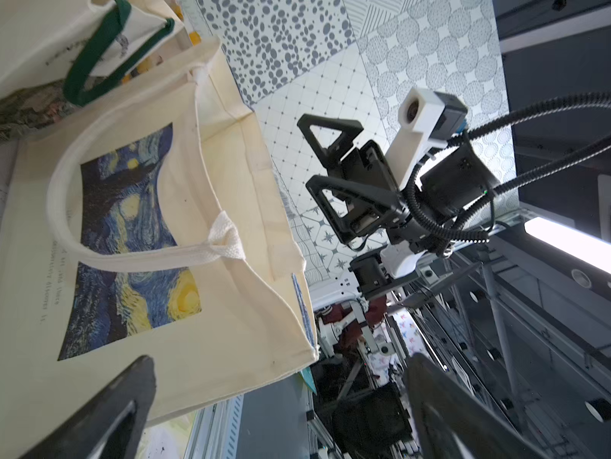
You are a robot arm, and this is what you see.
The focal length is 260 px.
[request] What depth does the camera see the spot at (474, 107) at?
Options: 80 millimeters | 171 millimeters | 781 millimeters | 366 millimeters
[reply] 781 millimeters
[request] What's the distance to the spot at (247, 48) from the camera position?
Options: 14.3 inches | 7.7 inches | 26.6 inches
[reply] 26.6 inches
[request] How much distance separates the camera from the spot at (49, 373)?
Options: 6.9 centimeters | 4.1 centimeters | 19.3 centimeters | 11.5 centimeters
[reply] 19.3 centimeters
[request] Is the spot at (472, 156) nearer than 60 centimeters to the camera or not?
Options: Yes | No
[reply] Yes
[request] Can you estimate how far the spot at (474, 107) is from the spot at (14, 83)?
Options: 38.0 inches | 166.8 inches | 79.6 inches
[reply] 38.0 inches
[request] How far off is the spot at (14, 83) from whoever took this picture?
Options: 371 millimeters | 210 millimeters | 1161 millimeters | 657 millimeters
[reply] 210 millimeters
